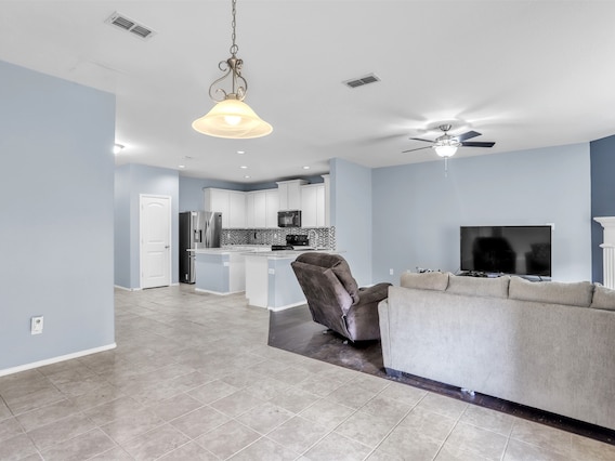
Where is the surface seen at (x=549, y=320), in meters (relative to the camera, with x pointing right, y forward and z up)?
(1.57, 2.15, -0.59)

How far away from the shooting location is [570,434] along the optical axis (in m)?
2.03

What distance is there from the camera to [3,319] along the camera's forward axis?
300 centimetres

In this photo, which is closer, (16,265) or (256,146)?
(16,265)

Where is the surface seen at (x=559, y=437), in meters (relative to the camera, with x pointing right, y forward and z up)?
(1.52, 2.00, -1.25)

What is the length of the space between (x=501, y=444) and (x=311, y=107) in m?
3.47

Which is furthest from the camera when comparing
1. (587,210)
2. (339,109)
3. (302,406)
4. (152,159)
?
(152,159)

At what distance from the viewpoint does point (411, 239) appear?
277 inches

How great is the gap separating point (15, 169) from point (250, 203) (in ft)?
21.8

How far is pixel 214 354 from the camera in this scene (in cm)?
350

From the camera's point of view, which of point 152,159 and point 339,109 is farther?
point 152,159

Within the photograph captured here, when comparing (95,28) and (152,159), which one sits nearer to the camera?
(95,28)

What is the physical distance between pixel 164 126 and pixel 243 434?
3.93m

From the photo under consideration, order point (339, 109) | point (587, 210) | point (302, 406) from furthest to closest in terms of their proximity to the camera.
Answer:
point (587, 210)
point (339, 109)
point (302, 406)

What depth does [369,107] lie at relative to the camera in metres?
3.87

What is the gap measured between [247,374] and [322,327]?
1.64 metres

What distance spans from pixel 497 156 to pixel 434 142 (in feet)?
7.24

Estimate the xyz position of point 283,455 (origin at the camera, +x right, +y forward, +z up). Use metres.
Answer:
(-0.13, 1.91, -1.26)

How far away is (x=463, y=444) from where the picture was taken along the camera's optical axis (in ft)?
6.48

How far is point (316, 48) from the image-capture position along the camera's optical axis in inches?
104

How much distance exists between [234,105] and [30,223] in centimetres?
251

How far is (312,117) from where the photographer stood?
4.21 m

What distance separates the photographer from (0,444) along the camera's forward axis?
206 cm
